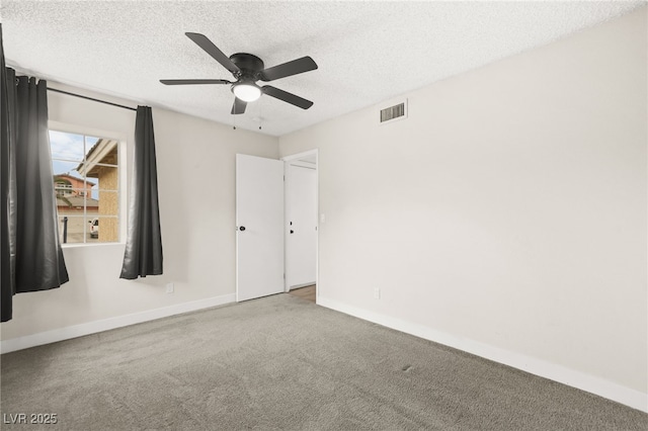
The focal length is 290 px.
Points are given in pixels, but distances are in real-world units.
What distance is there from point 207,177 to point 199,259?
111 centimetres

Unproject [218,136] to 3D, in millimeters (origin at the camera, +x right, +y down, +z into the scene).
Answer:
(-1489, -1119, 4145)

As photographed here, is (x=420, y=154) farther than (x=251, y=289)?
No

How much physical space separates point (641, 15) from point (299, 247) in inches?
176

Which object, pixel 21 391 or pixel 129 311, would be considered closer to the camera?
pixel 21 391

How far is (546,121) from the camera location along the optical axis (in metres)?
2.27

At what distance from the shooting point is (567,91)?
7.14 feet

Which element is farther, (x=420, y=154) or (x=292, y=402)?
(x=420, y=154)

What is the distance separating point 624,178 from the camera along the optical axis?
1.96 m

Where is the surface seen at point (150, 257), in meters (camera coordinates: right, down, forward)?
(-2.00, 0.48, 3.38)

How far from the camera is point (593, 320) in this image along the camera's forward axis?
2068 mm

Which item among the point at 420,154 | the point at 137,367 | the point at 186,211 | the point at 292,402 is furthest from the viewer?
the point at 186,211

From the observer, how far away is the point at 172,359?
2.52m

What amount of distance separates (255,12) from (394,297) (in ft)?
9.44

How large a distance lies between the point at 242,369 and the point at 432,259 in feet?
6.55

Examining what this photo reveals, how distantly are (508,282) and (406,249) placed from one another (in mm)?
984

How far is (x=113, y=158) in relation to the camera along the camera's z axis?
3428mm

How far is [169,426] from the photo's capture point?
1.72 m

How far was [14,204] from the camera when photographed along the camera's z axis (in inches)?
99.7

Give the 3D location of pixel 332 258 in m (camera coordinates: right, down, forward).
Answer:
(0.12, 0.58, 3.96)

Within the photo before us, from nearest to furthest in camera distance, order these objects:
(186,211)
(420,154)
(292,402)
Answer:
1. (292,402)
2. (420,154)
3. (186,211)

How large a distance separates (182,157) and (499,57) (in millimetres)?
3601

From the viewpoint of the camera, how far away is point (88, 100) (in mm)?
3100
